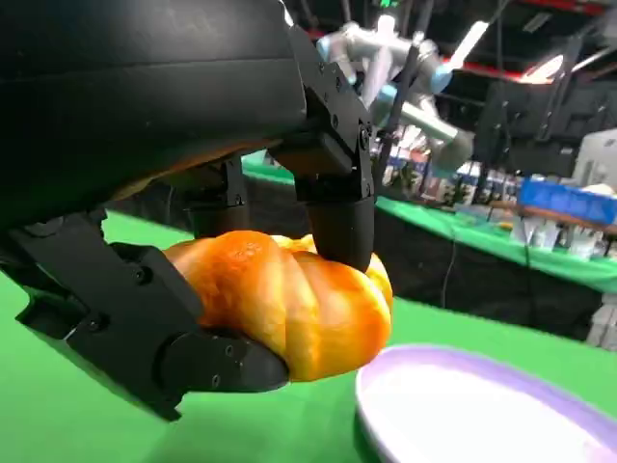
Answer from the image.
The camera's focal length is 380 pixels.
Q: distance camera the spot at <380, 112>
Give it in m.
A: Approximately 1.620 m
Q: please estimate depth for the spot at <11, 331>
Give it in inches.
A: Approximately 10.1 in
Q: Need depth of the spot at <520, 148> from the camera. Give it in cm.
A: Approximately 224.0 cm
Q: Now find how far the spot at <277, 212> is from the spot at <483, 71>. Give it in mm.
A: Approximately 5496 mm
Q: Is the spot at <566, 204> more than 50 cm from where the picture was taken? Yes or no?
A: Yes
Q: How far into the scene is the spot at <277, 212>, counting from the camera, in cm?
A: Approximately 101.7 cm
